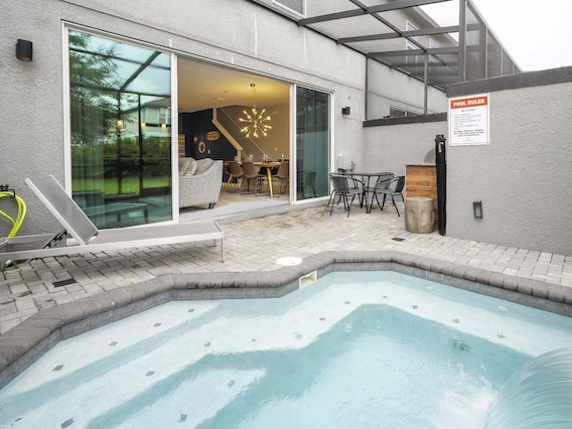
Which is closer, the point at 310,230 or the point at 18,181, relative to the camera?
the point at 18,181

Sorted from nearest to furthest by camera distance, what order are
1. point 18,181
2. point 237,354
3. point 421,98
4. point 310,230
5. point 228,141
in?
point 237,354 < point 18,181 < point 310,230 < point 421,98 < point 228,141

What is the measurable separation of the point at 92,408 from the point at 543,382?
2.34 meters

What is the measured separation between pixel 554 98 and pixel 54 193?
5092 millimetres

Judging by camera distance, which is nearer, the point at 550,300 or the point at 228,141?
the point at 550,300

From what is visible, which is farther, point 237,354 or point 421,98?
point 421,98

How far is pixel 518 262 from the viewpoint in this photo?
364cm

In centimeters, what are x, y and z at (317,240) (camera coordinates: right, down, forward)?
(41, 33, 469)

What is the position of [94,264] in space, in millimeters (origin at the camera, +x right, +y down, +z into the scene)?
(-1913, 498, 3733)

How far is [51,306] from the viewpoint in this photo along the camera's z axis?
105 inches

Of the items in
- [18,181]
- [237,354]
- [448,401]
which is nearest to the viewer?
[448,401]

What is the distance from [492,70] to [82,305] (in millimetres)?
6702

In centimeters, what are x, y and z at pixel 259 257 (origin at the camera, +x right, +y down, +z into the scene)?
(-28, 45, 390)

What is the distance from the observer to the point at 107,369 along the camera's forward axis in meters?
2.23

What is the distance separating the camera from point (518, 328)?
2.64 metres

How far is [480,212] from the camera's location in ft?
14.9

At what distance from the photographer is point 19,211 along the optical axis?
3816 millimetres

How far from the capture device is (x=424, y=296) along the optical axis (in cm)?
324

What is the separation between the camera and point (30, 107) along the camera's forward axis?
3.85 metres

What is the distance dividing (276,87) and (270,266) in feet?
23.4

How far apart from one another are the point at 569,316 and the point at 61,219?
404cm

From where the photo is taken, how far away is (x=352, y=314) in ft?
9.77

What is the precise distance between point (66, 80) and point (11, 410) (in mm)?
3449
